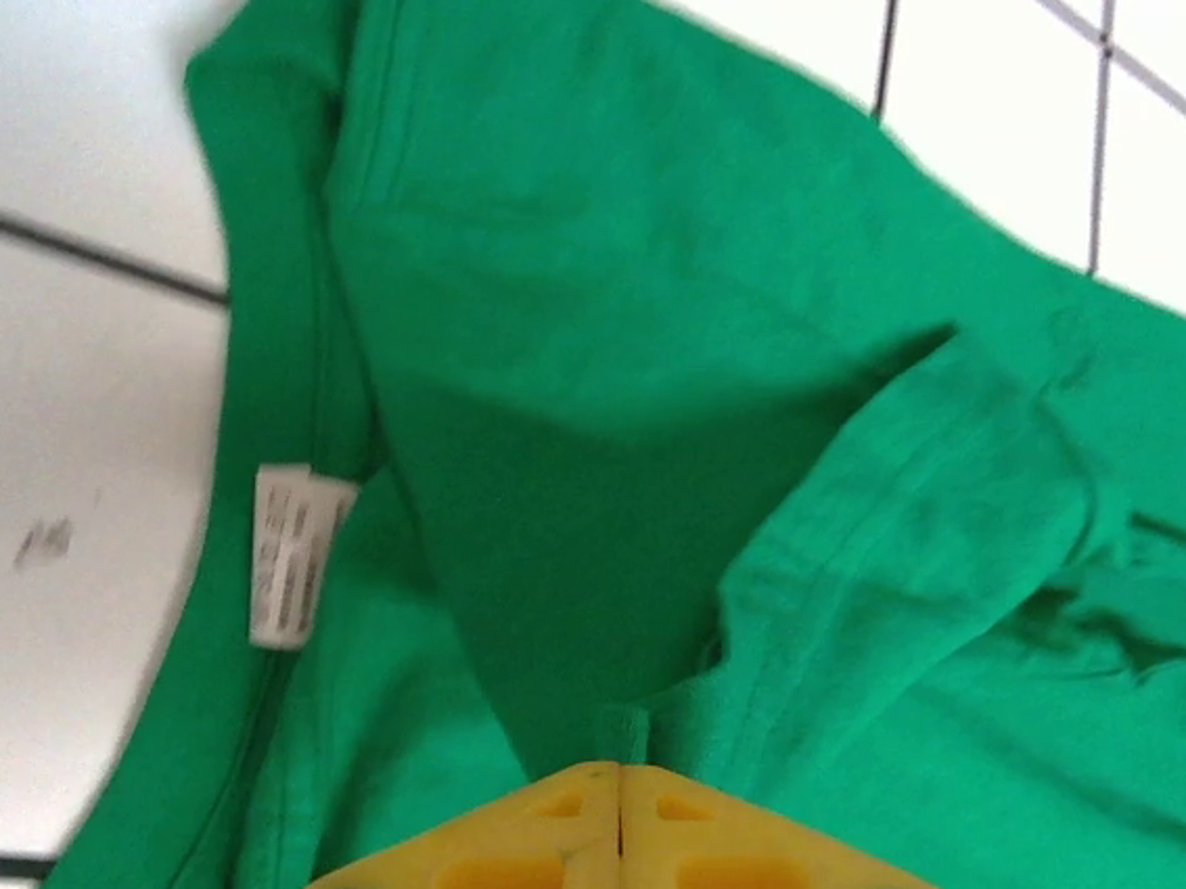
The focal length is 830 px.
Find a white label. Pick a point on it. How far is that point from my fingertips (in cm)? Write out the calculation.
Where the fingertips would meet: pixel (613, 808), depth ~ 9.4 cm
White label: pixel (295, 555), depth ~ 15.1 cm
Ahead = object depth - fingertip depth = 15.1 - 9.4 = 5.7 cm
Right of the fingertips ~ -5.7 cm
Down from the fingertips ~ -2.5 cm
Distance = sqrt(ahead**2 + right**2 + down**2) = sqrt(5.7**2 + (-5.7)**2 + (-2.5)**2) = 8.4 cm
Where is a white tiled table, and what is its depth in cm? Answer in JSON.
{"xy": [61, 419], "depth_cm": 13.8}
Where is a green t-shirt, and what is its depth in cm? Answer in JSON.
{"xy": [626, 398], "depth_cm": 18.1}
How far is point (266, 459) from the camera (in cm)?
15.0
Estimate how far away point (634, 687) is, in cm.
16.5
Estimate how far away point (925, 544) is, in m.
0.20
